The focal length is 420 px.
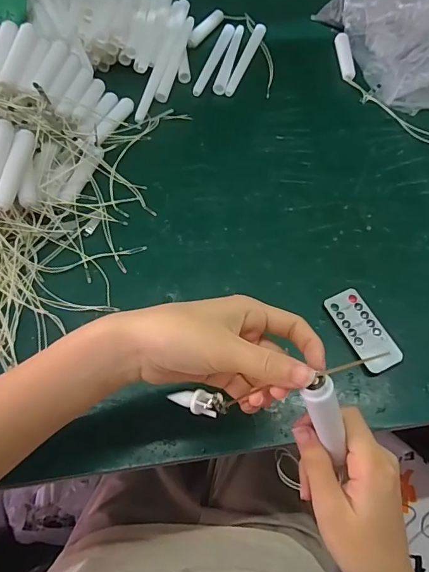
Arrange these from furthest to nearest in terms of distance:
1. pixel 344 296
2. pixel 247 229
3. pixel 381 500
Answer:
pixel 247 229, pixel 344 296, pixel 381 500

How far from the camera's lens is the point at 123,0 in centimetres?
59.0

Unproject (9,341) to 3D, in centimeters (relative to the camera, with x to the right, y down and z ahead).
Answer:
(-19.9, 5.4, 40.9)

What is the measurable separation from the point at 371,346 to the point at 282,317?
0.532ft

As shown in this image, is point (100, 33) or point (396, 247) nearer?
point (396, 247)

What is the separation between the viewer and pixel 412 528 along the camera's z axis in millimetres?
599

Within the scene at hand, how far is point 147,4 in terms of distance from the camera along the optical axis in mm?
624

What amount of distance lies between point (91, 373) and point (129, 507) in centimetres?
42.6

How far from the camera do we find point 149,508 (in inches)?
23.71

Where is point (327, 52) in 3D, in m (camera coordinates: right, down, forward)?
(0.172, -0.355, 0.626)

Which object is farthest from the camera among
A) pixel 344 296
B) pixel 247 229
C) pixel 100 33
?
pixel 100 33

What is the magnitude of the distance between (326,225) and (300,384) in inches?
10.90

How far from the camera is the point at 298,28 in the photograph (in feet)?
2.147

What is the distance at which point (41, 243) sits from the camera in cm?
45.2

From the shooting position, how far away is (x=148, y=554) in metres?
0.538

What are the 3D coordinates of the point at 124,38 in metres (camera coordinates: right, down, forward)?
(-0.126, -0.346, 0.576)

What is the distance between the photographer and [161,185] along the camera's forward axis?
50.3 cm

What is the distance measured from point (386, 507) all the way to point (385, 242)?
0.286m

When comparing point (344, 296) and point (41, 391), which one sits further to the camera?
point (344, 296)

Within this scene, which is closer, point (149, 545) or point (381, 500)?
point (381, 500)

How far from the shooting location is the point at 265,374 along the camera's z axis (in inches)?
9.51

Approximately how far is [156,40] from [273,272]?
0.394 metres

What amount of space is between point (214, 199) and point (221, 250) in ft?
0.248
